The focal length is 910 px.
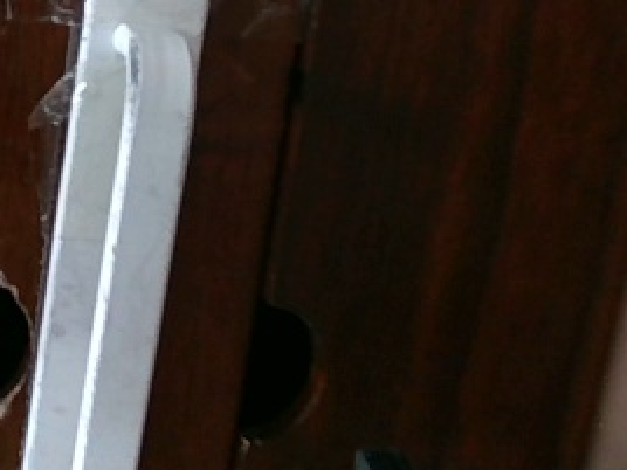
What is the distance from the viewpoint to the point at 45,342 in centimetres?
23.2

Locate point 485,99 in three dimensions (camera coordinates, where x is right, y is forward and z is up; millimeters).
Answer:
(46, 258, 38)

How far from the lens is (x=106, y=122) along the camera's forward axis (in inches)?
8.49

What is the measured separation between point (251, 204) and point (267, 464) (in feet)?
0.257

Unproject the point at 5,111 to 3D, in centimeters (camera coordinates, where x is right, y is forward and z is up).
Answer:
(-7.5, 21.3, 3.0)

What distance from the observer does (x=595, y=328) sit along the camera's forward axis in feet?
0.975

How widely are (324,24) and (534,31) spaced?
0.200 ft

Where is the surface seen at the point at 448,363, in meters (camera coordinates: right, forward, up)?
(0.037, 0.281, -0.037)

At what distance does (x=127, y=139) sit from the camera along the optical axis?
0.632ft

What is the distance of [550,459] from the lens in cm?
30.7

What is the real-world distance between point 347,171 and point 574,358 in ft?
0.324

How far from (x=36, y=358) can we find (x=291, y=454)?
3.18 inches

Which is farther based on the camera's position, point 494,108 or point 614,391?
point 614,391

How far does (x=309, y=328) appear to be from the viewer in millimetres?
263

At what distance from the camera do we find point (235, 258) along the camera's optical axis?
0.248 metres

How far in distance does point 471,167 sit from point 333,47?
54mm

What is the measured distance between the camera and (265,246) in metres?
0.250

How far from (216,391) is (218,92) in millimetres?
85

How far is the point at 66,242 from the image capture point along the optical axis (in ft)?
0.737
